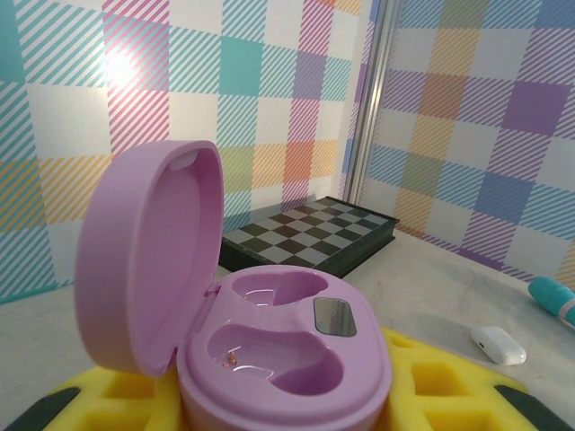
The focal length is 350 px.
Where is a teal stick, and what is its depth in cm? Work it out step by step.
Location: (552, 298)
Endpoints: (548, 312), (565, 286)
Size in pixels = sqrt((565 - 548)**2 + (312 - 286)**2) = 31 px
True size ~ 4.7 cm
Distance from the camera = focal length * true size / size in pixels = 350 * 4.7 / 31 = 53.1 cm
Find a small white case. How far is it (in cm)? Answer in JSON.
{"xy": [499, 344], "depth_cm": 42.3}
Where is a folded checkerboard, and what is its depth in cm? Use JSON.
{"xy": [310, 235], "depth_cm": 61.5}
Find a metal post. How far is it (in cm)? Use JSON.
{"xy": [370, 99], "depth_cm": 84.6}
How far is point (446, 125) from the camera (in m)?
0.762
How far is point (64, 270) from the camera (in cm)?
49.3
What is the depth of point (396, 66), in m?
0.816
